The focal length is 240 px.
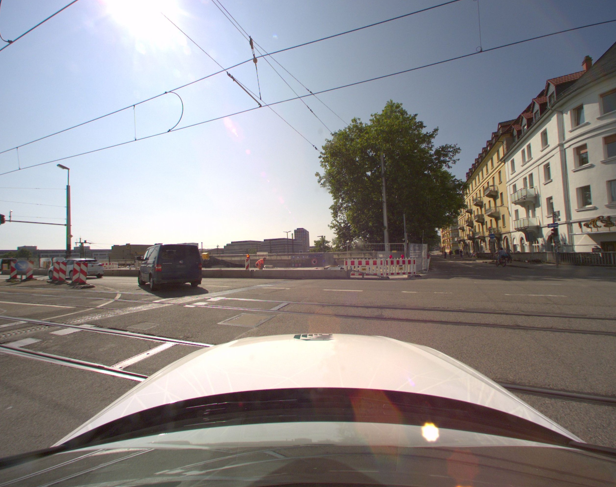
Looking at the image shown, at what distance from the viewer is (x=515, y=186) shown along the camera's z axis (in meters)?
32.1

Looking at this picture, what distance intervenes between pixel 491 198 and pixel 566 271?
3432cm

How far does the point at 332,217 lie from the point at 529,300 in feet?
81.1

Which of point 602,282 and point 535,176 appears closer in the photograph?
point 602,282

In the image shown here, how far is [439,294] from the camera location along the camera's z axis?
295 inches

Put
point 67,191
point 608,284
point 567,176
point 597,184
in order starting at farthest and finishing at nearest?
point 67,191 > point 567,176 > point 597,184 > point 608,284

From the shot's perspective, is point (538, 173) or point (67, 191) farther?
point (67, 191)

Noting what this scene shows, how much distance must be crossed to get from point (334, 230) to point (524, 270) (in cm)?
1752

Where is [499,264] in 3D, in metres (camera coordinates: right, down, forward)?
(17.80, 1.93, 21.83)

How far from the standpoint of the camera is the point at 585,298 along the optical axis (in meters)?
6.35

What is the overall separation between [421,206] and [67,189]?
3854cm

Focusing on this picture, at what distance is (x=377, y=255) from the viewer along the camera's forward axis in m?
21.9

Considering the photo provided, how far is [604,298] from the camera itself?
635 centimetres

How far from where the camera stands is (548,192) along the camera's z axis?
78.5 feet

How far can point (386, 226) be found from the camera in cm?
2173

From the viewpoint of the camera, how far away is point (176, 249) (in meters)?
9.61

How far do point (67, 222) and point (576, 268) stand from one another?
4732cm

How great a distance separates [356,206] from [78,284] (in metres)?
20.3

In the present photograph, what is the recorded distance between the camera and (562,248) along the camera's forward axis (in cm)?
2214

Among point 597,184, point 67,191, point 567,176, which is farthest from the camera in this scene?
point 67,191

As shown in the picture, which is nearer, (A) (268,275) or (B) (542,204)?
(A) (268,275)

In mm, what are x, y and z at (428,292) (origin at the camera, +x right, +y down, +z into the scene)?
(3981, 1606, 7776)

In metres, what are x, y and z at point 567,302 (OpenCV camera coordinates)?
(6.59, 1.47, 5.95)
